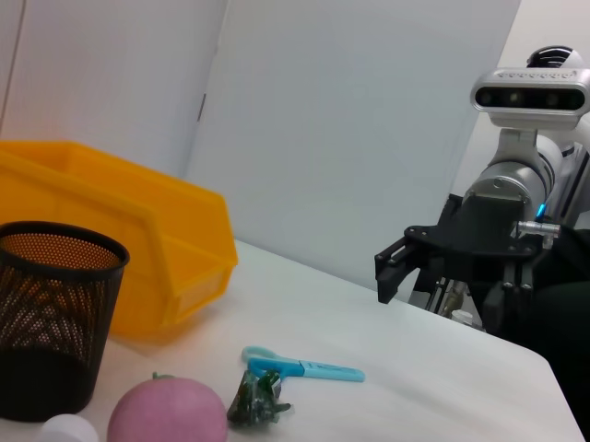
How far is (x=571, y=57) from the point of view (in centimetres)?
180.5

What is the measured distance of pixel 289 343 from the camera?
566 mm

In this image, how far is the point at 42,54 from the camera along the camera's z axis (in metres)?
0.527

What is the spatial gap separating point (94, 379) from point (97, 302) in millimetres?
66

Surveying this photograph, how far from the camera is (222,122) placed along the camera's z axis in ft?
2.906

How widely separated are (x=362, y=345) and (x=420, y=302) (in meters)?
2.079

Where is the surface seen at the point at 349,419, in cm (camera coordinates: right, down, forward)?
(5.0, 16.0, 45.9)

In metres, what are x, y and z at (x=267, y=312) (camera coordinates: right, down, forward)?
(-0.023, 0.101, 0.629)

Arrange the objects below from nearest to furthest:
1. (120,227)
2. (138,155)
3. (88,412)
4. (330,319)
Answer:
(88,412) < (120,227) < (330,319) < (138,155)

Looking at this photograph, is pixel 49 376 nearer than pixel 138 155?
Yes

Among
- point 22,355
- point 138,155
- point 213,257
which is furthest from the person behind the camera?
point 138,155

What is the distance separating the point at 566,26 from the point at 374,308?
2.174m

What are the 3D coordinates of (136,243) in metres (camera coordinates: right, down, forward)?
(-0.121, 0.016, 0.450)

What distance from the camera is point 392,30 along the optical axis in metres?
0.795

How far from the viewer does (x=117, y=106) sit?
67.2 centimetres

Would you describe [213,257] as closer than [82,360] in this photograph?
No

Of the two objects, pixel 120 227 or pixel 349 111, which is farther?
pixel 349 111

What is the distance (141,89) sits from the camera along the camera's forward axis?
712mm

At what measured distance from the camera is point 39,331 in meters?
0.332

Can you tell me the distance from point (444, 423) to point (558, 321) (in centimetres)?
57.2

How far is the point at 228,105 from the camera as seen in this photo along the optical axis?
0.879 metres

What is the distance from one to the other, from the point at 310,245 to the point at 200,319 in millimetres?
341

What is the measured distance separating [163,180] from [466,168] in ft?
7.388
